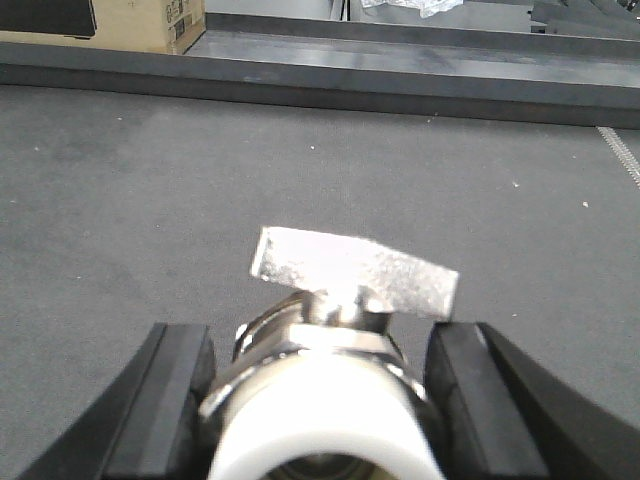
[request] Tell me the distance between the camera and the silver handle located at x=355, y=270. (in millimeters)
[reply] approximately 103 mm
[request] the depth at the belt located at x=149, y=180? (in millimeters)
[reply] approximately 710 mm
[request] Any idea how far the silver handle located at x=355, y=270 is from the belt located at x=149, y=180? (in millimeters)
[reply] approximately 660 mm
